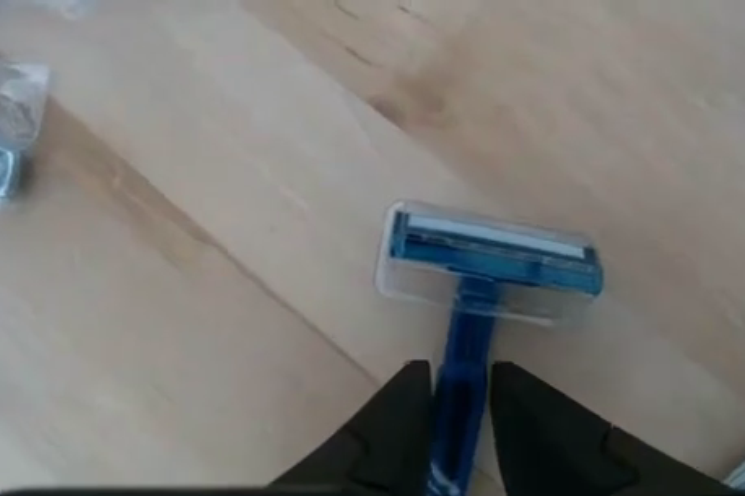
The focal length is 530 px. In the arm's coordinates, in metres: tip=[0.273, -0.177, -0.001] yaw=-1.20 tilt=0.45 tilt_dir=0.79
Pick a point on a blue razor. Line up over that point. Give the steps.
Blue razor: pixel (524, 269)
Where the gripper would land: (462, 389)
Error right in the picture ≈ 0.014 m
Error up in the picture ≈ 0.024 m
Picture right, in the arm's axes = (cos(yaw), sin(yaw)) = (cos(-1.20), sin(-1.20)) = (0.362, -0.932)
Picture up, in the arm's axes = (-sin(yaw), cos(yaw)) = (0.932, 0.362)
Move = error right × picture right + error up × picture up = 0.014 × (0.362, -0.932) + 0.024 × (0.932, 0.362) = (0.027, -0.004) m
New position = tip + move = (0.273, -0.177) + (0.027, -0.004) = (0.300, -0.181) m
Length of the move = √(0.027² + (-0.004)²) = 0.027 m
Lined up to begin with (within 0.02 m)? 0.027 ≥ 0.02, so no
